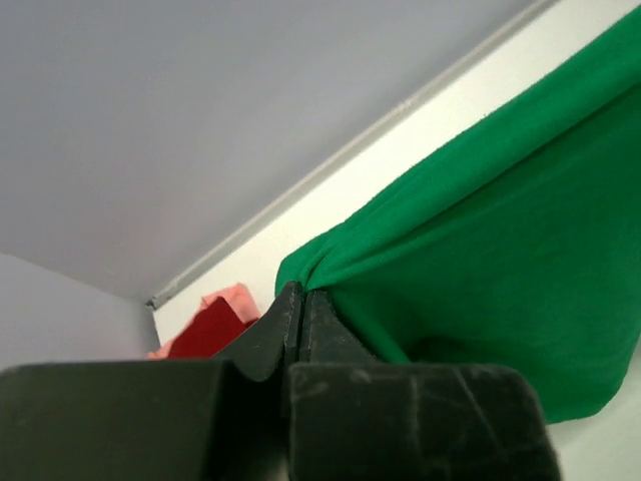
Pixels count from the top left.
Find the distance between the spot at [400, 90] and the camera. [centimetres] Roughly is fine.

68 cm, roughly.

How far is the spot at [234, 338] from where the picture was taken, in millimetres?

545 mm or so.

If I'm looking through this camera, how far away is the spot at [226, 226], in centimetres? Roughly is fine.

I'd say 73 cm.

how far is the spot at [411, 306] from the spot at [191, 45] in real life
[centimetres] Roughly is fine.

It comes to 47 cm.

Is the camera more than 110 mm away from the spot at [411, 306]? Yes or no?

yes

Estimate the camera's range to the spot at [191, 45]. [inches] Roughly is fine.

Around 19 in.

